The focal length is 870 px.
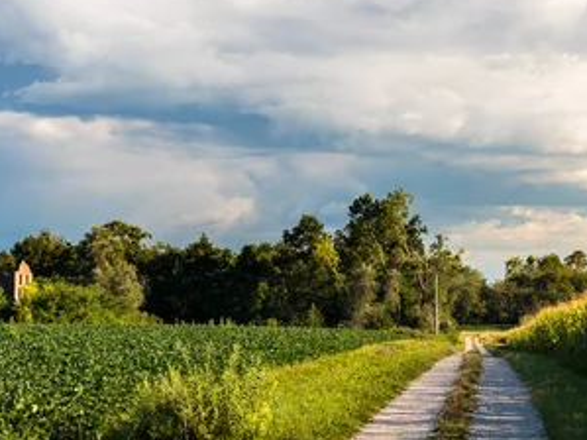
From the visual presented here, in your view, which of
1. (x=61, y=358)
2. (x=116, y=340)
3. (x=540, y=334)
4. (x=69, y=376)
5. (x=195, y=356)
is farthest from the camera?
(x=540, y=334)

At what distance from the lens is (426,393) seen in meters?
26.6

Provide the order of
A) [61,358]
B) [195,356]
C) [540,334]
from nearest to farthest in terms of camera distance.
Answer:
[61,358]
[195,356]
[540,334]

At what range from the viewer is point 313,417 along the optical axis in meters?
18.8

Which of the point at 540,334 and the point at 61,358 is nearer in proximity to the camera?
the point at 61,358

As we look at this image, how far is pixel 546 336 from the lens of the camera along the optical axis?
47.9 meters

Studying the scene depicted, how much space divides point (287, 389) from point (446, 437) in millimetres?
8215

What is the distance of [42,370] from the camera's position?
1980cm

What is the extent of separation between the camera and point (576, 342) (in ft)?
114

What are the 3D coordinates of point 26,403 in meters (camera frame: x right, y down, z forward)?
(-4.70, 3.24, 15.09)

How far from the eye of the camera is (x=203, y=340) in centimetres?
4253

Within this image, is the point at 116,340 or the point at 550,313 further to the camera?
the point at 550,313

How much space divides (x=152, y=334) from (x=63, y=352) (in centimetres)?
1931

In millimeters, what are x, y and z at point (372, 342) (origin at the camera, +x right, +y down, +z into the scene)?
(5160, 8193, 59213)

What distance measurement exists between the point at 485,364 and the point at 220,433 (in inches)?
1112

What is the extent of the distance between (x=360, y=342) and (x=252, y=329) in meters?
8.21

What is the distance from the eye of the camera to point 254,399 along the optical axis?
1661cm

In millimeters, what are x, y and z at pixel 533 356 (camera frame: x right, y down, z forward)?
(11604, 6665, 44117)

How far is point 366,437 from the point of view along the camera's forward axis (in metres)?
17.6

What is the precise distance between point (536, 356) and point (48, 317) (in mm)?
45290

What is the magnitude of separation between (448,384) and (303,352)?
42.2ft

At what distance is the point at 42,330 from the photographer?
47372 millimetres

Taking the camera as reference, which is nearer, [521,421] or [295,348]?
[521,421]
